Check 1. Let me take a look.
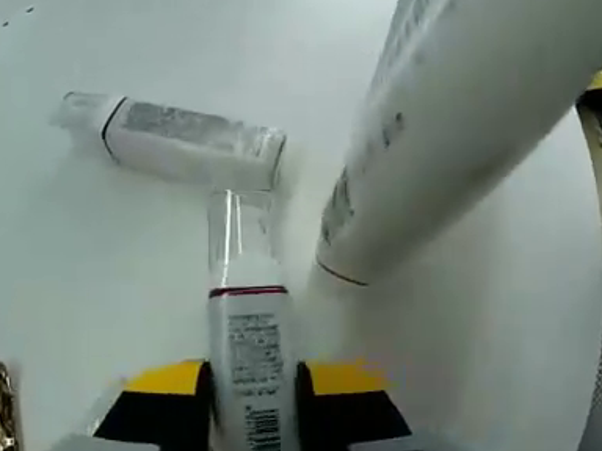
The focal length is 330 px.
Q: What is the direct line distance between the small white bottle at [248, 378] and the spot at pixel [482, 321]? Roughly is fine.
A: 0.12 m.
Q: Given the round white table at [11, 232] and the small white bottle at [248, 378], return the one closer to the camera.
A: The small white bottle.
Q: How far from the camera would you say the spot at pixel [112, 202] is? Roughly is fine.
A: 0.15 m.
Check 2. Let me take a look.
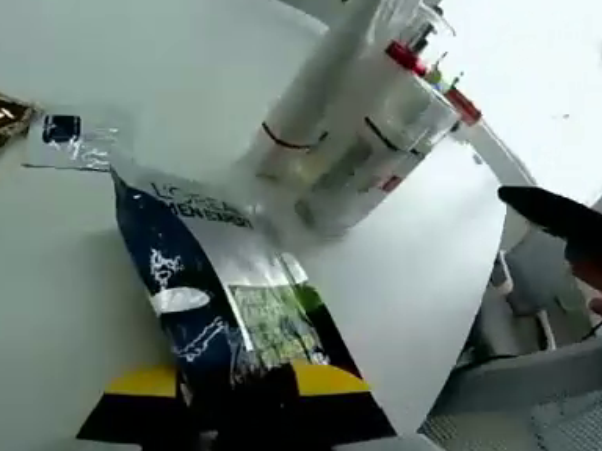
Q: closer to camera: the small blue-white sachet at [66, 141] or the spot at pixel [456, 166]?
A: The small blue-white sachet at [66, 141].
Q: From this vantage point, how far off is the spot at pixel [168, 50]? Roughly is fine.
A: 0.29 m.
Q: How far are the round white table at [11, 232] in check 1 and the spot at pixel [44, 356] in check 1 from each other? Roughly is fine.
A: 0.07 m.
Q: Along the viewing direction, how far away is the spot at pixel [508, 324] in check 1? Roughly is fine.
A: 0.15 m.
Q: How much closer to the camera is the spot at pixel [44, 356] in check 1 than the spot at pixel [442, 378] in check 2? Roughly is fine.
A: 0.11 m.
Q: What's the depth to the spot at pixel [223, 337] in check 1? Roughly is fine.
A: 0.10 m.
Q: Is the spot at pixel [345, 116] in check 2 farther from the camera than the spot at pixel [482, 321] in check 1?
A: Yes.
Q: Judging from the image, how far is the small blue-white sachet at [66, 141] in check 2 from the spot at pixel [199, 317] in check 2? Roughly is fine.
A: 0.13 m.
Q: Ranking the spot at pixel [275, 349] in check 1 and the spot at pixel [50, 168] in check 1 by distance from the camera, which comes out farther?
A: The spot at pixel [50, 168] in check 1.
